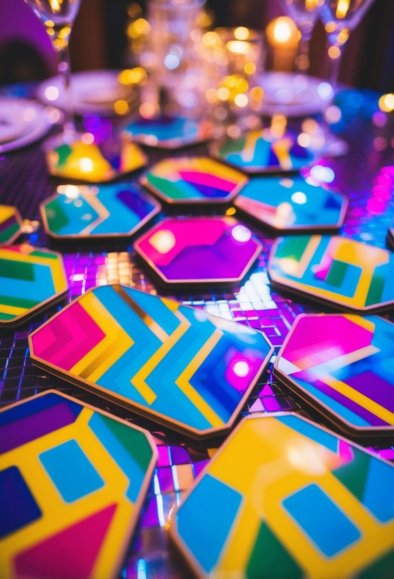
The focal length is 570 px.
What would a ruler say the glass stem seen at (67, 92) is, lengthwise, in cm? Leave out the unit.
9.9
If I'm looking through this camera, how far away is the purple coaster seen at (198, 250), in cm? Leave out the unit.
44.0
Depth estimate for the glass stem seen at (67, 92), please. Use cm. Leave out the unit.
58.1
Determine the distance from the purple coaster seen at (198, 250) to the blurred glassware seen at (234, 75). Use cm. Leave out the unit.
27.0
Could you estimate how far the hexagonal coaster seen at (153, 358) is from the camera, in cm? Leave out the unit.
36.2
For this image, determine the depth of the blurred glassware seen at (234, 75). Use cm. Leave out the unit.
61.6
